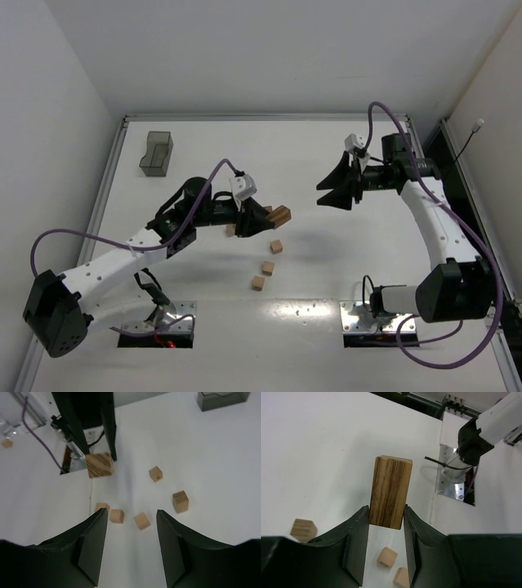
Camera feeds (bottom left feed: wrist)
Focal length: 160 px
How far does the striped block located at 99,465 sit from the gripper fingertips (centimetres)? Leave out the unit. 8.6
